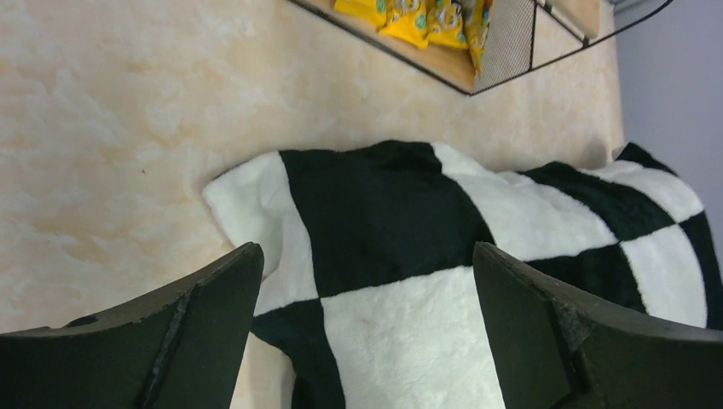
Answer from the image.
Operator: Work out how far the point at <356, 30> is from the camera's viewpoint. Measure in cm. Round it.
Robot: 40cm
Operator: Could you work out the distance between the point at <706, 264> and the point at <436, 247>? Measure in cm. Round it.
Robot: 39cm
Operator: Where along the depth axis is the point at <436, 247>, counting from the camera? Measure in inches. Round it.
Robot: 11in
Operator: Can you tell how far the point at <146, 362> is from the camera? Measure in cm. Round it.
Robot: 7cm
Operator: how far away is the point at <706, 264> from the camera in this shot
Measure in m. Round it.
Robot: 0.44m
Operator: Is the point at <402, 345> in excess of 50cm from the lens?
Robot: Nope
